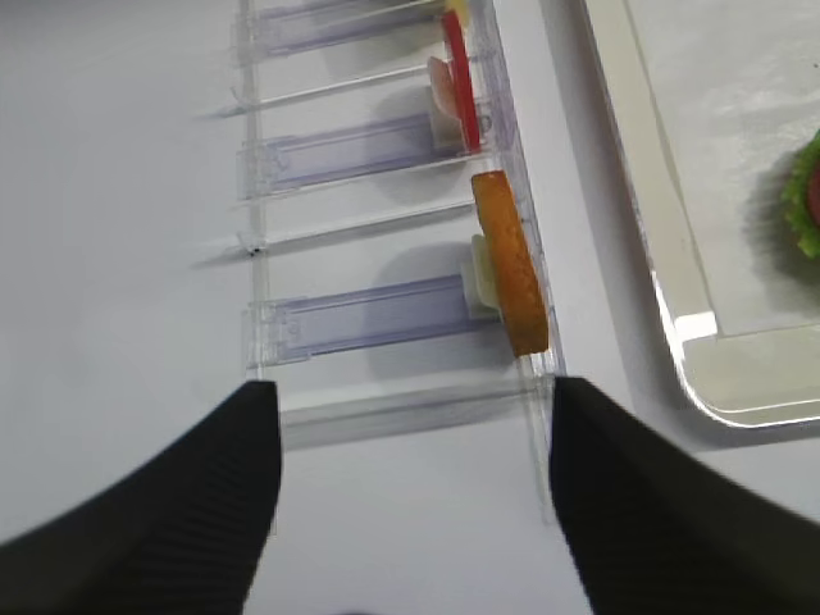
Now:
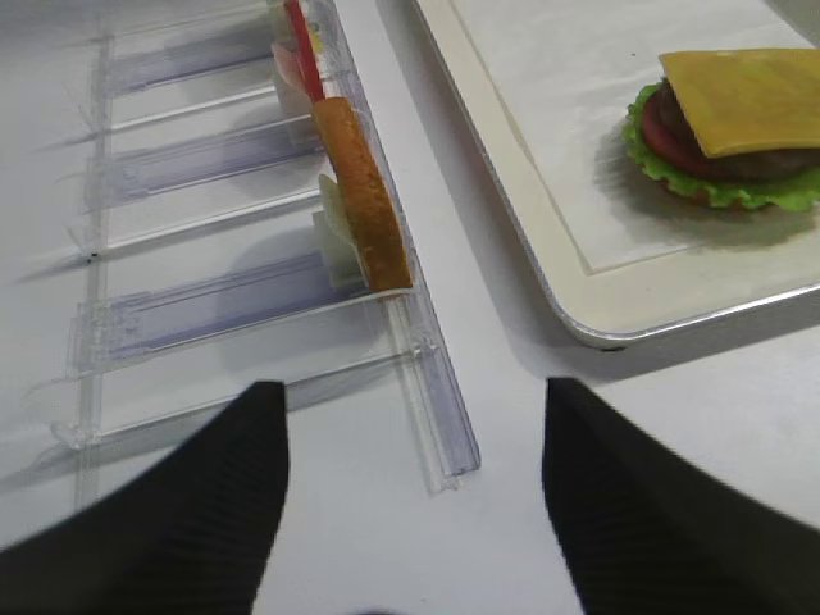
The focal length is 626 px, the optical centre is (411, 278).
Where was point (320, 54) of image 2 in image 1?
[467, 25]
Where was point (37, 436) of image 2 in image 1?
hidden
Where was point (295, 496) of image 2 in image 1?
[433, 507]
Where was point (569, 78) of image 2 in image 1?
[735, 90]
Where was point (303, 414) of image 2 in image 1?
[438, 434]
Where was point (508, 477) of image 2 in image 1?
hidden
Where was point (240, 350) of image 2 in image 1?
[386, 365]
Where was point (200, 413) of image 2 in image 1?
[356, 417]
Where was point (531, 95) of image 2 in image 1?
[689, 108]
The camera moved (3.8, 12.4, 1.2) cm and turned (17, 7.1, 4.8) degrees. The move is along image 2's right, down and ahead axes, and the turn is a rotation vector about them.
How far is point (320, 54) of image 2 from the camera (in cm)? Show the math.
Match in image 1: (467, 25)
Lens distortion: small
Corrected for the turn = (467, 25) rotated by (-17, -7.1, -4.8) degrees = (375, 223)
Parallax in y = 223 - 54 = 169 px
Pixels from centre = 223 - 278 = -55 px
Depth = (focal length * move down - pixels from centre * move ahead) / parallax = (626 * 12.4 - (-55) * 1.2) / 169 = (7762.4 - (-66)) / 169 = 7828.4 / 169 = 46.3 cm
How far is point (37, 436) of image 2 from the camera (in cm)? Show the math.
Match in image 1: hidden, so can't triangulate
Depth by eye ≈ 31.0 cm
